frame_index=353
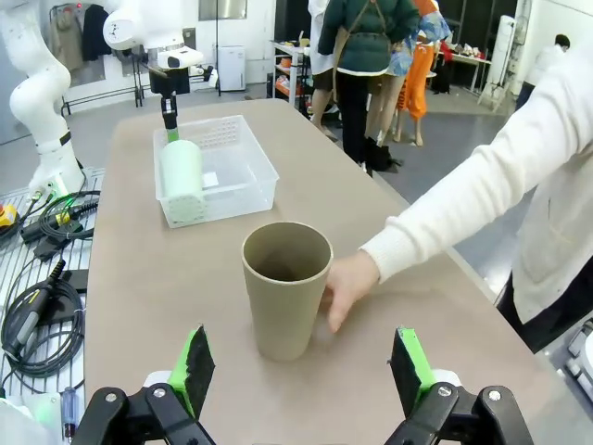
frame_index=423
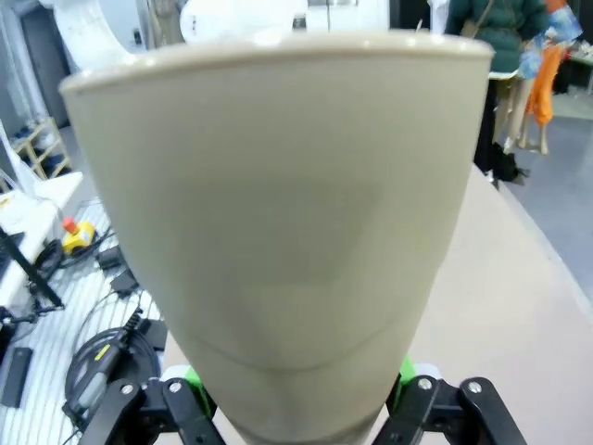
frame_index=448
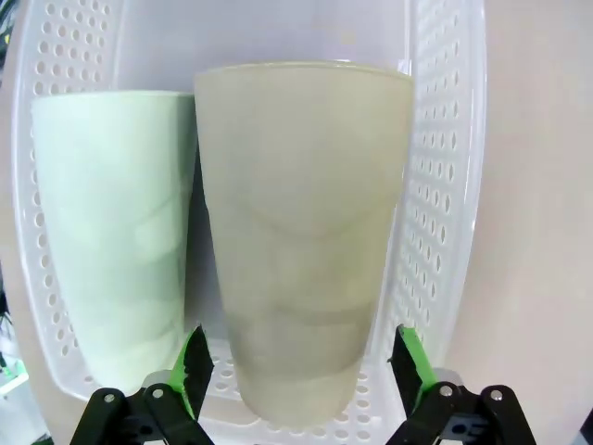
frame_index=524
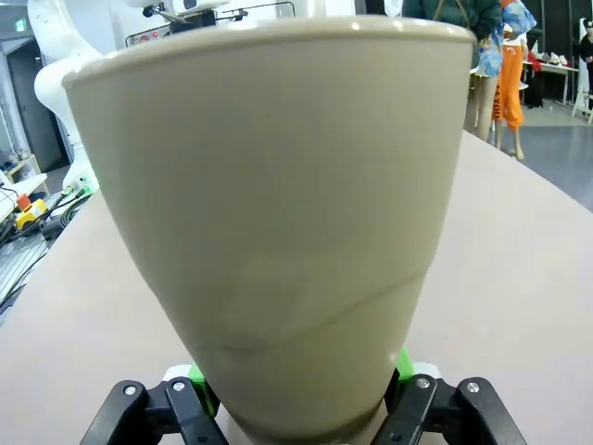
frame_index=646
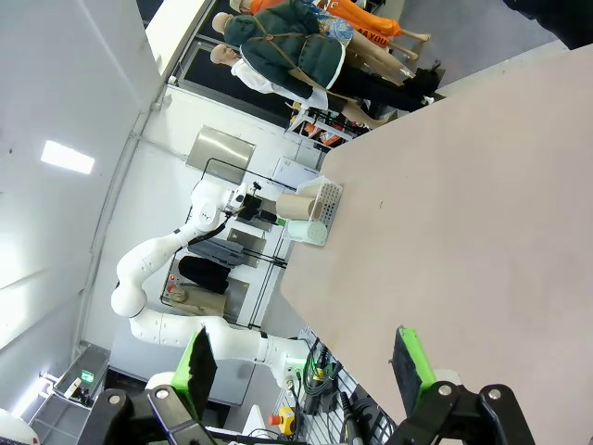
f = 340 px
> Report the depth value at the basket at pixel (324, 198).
Somewhere near 3.3 ft.
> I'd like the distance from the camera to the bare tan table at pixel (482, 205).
It's about 1.5 ft away.
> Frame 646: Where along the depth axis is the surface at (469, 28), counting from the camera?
I'd say 6.5 ft.
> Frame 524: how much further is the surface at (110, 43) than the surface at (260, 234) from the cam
9.7 ft more distance.
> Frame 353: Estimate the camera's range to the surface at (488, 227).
6.8 ft from the camera.
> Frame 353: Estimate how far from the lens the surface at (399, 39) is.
It's about 6.1 ft away.
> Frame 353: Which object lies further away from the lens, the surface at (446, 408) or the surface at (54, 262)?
The surface at (54, 262) is further away.
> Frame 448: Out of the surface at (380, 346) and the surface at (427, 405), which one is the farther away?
It would be the surface at (380, 346).
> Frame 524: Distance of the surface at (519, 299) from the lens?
Looks like 0.6 ft.
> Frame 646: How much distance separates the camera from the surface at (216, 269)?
The surface at (216, 269) sits about 13.6 ft away.
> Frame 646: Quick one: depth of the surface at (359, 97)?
Somewhere near 7.1 ft.
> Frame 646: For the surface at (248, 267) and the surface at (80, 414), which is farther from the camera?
I'd go with the surface at (248, 267).
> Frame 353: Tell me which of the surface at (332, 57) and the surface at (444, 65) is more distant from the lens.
The surface at (444, 65) is further away.
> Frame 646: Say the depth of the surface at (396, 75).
Approximately 7.6 ft.
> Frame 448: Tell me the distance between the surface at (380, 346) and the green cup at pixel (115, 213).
I'd say 0.6 ft.
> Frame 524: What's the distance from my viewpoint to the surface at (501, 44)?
That's 5.2 ft.
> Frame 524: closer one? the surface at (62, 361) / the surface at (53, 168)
The surface at (62, 361), it seems.
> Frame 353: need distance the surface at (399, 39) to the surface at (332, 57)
Roughly 1.5 ft.
